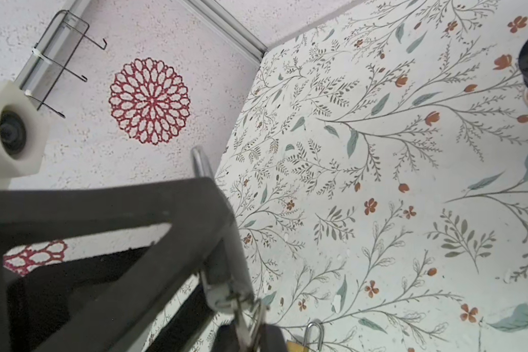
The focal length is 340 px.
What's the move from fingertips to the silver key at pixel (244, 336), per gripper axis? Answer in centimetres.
To get to the silver key at pixel (244, 336): 0.1 cm to the left, 0.7 cm up and 0.3 cm back.
